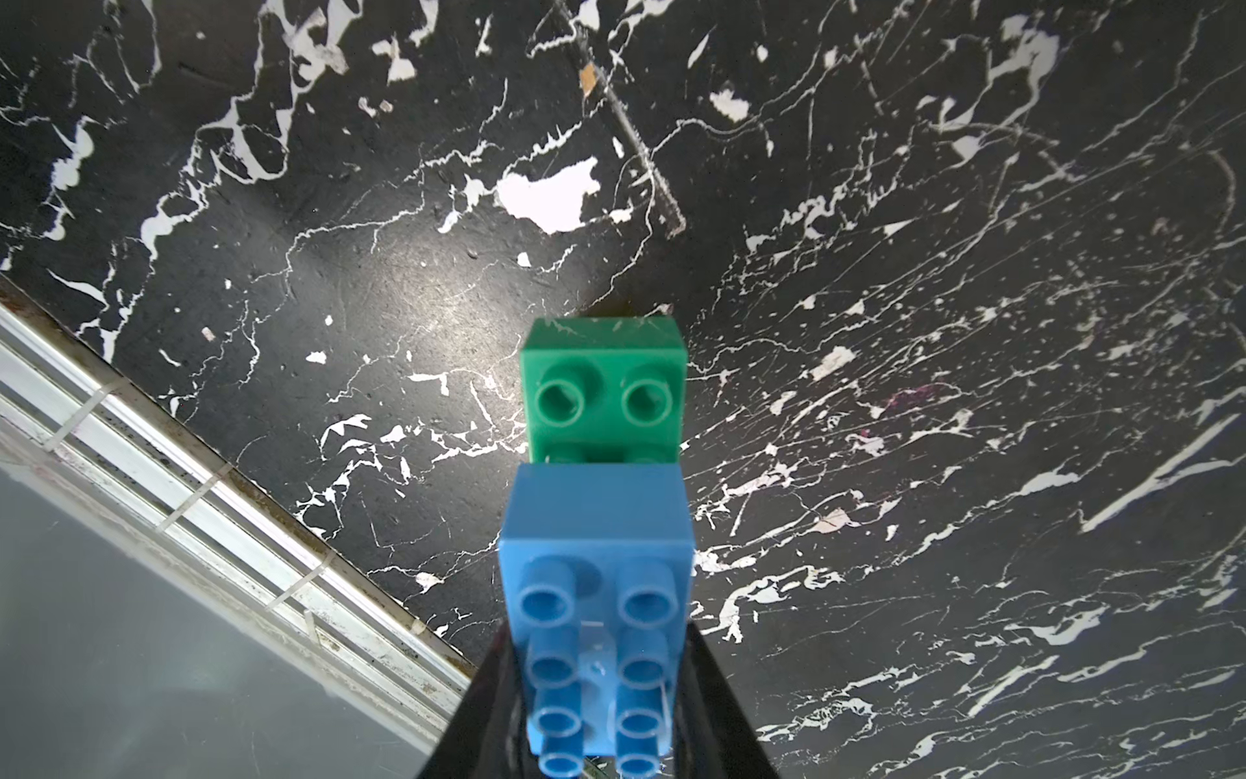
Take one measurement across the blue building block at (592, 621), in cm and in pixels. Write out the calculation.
Real size ≈ 3.1 cm
Edge pixels: (509, 621), (685, 621)
Apparent size = 685 - 509 = 176 px
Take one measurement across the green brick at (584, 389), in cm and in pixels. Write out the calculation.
Real size ≈ 3.2 cm
Edge pixels: (523, 389), (684, 389)
Apparent size = 684 - 523 = 161 px
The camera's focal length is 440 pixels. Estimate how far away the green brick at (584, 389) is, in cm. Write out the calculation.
Depth = focal length * real size / apparent size = 440 * 3.2 / 161 = 8.7 cm
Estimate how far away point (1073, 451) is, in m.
0.223
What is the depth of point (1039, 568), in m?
0.258
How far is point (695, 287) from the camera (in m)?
0.189
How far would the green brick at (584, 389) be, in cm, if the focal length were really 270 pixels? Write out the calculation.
Depth = focal length * real size / apparent size = 270 * 3.2 / 161 = 5.4 cm
